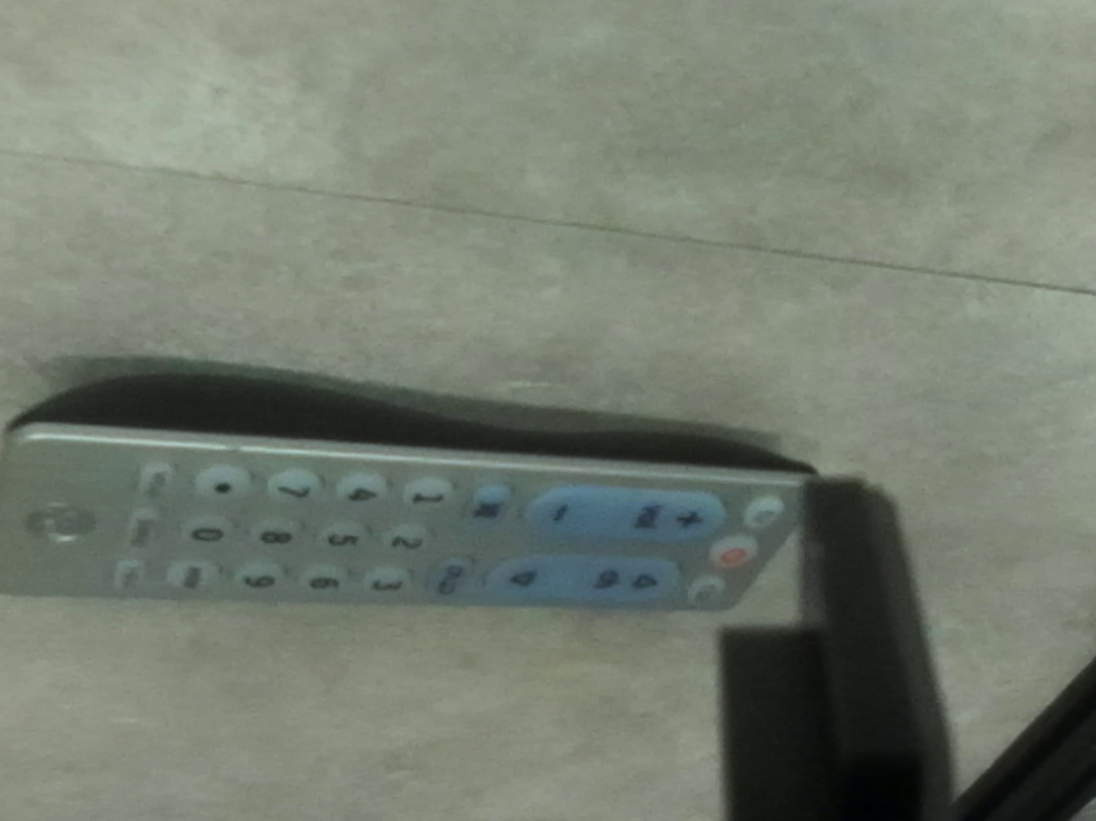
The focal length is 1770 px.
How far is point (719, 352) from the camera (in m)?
0.339
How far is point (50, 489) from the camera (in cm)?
29.5
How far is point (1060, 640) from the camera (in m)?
0.457
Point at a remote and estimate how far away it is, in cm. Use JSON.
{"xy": [198, 486], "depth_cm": 30.3}
